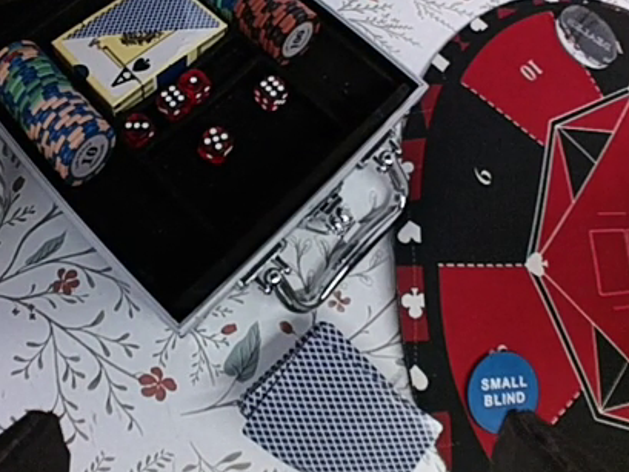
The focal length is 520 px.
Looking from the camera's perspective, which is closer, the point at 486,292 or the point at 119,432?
the point at 119,432

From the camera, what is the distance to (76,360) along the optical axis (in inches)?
10.13

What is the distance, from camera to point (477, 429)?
28.0 centimetres

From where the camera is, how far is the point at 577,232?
33.0 cm

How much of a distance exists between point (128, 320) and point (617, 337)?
1.015 ft

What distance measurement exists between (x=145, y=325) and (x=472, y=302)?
186mm

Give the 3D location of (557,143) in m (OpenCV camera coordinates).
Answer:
(0.176, -0.063, 0.348)

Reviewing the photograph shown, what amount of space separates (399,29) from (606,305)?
0.796 feet

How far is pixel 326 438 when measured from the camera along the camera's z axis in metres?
0.246

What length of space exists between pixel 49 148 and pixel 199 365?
139 millimetres

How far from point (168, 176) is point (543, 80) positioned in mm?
283

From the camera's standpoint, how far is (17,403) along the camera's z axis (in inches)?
9.62

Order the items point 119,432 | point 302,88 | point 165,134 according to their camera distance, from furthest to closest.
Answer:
point 302,88 > point 165,134 > point 119,432

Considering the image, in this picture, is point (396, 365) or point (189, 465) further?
point (396, 365)

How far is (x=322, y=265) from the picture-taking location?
11.68 inches

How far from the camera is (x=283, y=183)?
297mm

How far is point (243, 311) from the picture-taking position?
28.2 cm

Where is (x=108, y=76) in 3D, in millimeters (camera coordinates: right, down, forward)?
(-118, -90, 273)

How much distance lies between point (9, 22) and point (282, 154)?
187 millimetres

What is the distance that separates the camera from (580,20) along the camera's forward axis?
383mm

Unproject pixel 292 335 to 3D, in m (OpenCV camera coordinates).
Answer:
(-0.011, 0.054, 0.282)

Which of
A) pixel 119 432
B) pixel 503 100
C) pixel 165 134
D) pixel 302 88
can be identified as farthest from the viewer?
pixel 503 100

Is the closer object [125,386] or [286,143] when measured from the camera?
[125,386]
